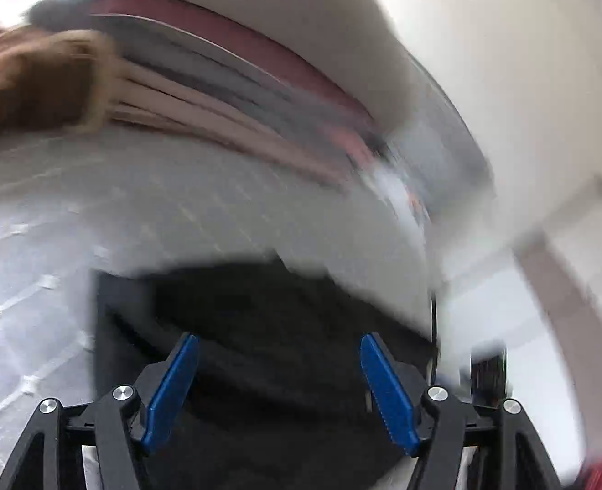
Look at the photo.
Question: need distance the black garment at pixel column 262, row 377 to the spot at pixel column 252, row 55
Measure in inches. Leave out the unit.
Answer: 22.3

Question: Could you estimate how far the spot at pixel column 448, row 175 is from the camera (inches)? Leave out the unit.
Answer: 76.3

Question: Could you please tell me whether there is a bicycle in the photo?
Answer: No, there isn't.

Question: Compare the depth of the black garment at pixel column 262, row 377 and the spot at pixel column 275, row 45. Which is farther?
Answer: spot at pixel column 275, row 45

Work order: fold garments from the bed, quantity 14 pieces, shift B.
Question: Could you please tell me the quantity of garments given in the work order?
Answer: The work order gives a quantity of 14 pieces.

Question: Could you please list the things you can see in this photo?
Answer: I can see a black garment, a grey patterned surface, a pile of folded fabrics, a brown furry-looking item and two gripper fingers with blue pads.

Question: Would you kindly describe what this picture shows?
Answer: A gripper with two blue-padded fingers is held over a black piece of clothing on a grey patterned surface, with folded fabrics blurred in the background.

